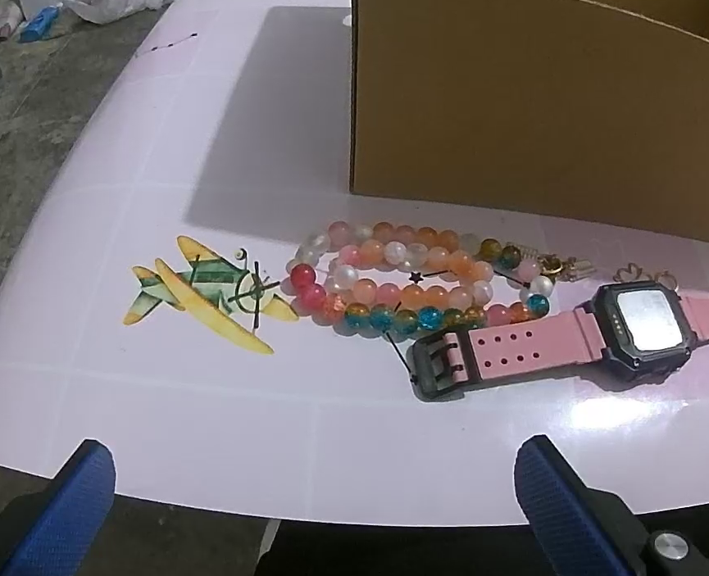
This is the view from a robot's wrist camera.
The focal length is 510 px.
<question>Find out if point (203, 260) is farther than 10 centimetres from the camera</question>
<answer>Yes.</answer>
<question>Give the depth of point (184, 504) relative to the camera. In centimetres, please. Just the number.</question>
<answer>15.1</answer>
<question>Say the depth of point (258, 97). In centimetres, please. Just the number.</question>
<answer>27.0</answer>
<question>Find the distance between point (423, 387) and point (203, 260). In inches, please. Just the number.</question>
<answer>4.1</answer>
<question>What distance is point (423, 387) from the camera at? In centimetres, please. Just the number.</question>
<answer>17.7</answer>
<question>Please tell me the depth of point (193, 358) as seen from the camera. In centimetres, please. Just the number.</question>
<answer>18.1</answer>
